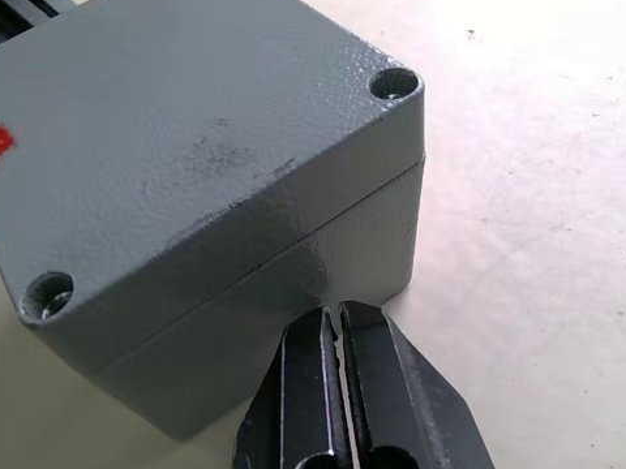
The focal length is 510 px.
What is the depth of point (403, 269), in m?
0.111
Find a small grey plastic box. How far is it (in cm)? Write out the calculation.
Pixel: (206, 170)
Edges: (5, 284), (419, 79)
Size in pixels = √((419 - 5)² + (284 - 79)²) = 462 px
True size ≈ 6.8 cm
Depth = focal length × true size / size in pixels = 510 × 6.8 / 462 = 7.5 cm
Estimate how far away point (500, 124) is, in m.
0.153
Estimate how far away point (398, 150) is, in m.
0.084
